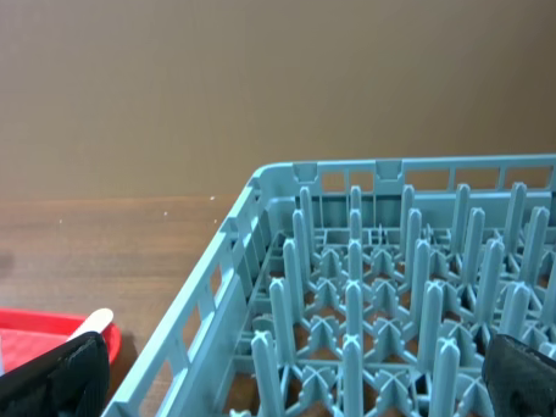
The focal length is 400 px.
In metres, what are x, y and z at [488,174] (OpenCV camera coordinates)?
(0.240, -0.038, 0.438)

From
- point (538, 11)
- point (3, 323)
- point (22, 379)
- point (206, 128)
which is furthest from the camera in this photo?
point (206, 128)

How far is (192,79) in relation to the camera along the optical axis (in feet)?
1.912

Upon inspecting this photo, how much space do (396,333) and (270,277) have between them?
156 millimetres

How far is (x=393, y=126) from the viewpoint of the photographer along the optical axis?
56.3cm

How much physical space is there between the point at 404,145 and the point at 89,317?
0.455m

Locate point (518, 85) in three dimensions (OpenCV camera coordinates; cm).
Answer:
(32.3, -16.4, 51.1)

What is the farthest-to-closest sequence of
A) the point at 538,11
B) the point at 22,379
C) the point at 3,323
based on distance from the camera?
the point at 538,11, the point at 3,323, the point at 22,379

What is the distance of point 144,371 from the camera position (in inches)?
8.24

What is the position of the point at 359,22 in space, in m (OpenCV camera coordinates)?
(0.107, -0.244, 0.512)

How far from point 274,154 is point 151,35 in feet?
0.793

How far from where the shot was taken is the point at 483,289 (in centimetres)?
31.6

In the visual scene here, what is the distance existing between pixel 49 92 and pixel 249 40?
333 millimetres

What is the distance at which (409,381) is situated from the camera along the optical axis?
280mm

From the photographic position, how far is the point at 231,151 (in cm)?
62.3

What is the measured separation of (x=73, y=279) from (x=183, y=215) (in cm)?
17.7

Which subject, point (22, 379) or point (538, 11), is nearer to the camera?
point (22, 379)

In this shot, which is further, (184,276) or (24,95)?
(24,95)

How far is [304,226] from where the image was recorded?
0.415m

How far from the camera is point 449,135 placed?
555 millimetres

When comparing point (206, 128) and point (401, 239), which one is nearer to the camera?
point (401, 239)

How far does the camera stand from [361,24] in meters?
0.512

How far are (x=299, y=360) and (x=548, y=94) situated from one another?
0.483 metres
